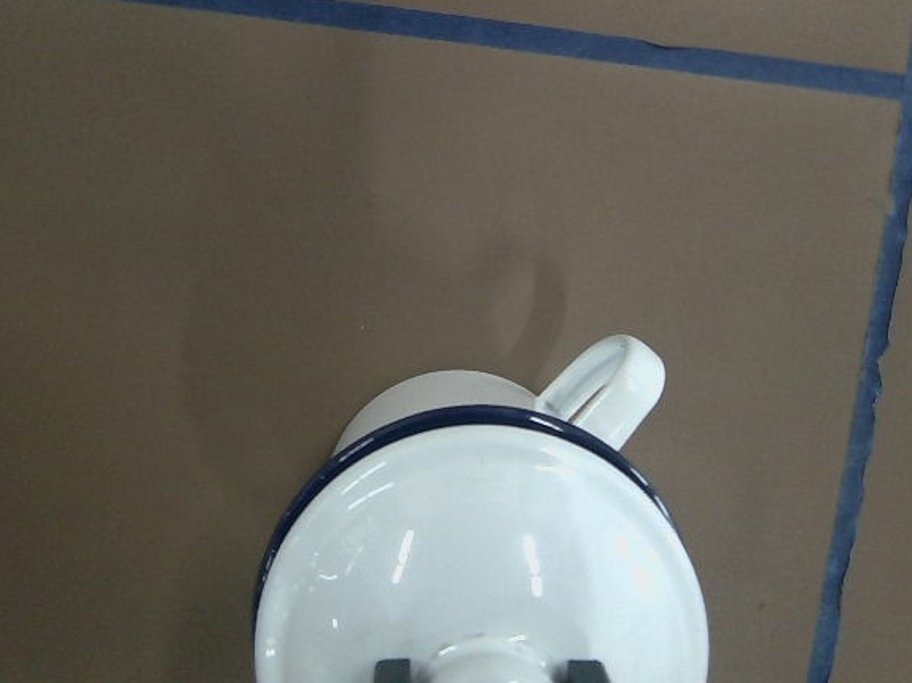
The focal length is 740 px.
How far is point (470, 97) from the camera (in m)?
0.273
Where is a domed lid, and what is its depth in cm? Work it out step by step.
Position in the image: (486, 554)
Opposite edges: (481, 408), (481, 637)
Apparent size = 637 - 408 = 229 px
Physical size ~ 5.0 cm
Depth = focal length * physical size / apparent size = 740 * 5.0 / 229 = 16.2 cm
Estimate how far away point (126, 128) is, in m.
0.272
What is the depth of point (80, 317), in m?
0.277
